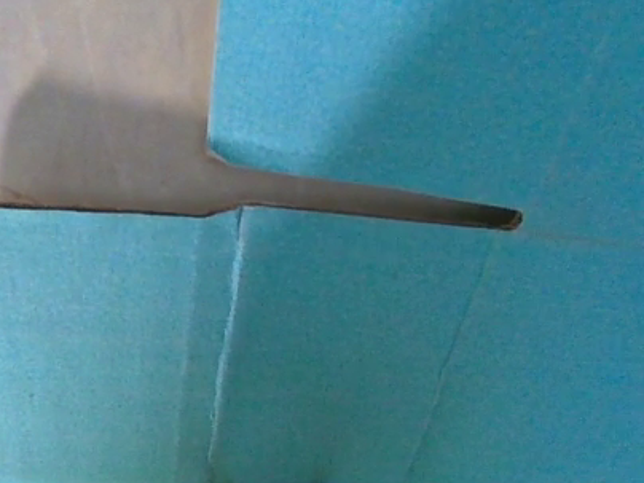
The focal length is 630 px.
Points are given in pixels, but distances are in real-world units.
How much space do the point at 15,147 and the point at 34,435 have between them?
3.7 cm

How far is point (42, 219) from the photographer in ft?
0.203

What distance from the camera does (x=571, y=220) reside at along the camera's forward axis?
74 millimetres

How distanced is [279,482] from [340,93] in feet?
0.173

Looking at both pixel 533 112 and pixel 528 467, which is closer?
pixel 533 112

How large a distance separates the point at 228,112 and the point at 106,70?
0.039 ft

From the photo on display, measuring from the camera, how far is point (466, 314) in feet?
0.252

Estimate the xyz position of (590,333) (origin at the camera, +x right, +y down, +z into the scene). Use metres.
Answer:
(0.034, 0.012, 0.082)

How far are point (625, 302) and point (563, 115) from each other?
0.028m

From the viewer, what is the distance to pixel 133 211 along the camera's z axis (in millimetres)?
64

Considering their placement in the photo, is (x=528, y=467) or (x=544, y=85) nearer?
(x=544, y=85)

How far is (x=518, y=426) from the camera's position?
0.087 m

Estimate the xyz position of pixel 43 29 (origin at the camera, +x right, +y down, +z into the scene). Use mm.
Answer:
(-25, -19, 54)

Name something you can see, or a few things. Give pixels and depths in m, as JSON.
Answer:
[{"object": "blue box", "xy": [402, 337], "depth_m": 0.077}]

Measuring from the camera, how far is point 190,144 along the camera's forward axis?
0.062m

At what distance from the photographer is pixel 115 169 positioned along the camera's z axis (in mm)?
61

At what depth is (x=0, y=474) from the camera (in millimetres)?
75
